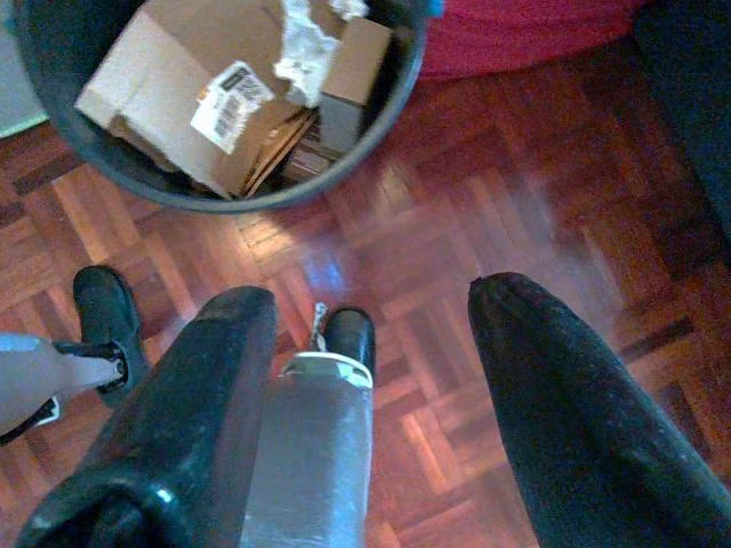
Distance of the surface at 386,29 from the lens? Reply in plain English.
It's about 43.3 centimeters away.

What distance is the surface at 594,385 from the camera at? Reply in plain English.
Depth: 6.2 centimeters.

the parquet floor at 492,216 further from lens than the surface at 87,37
Yes

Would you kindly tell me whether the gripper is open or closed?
It is open.

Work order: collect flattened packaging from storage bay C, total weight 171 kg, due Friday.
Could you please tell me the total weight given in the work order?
171 kg

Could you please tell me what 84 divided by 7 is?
84 divided by 7 is 12.

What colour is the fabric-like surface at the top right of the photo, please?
It is a deep pinkish red.

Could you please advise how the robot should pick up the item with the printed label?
Grip it gently by an edge so that its thin sides aren't crushed.

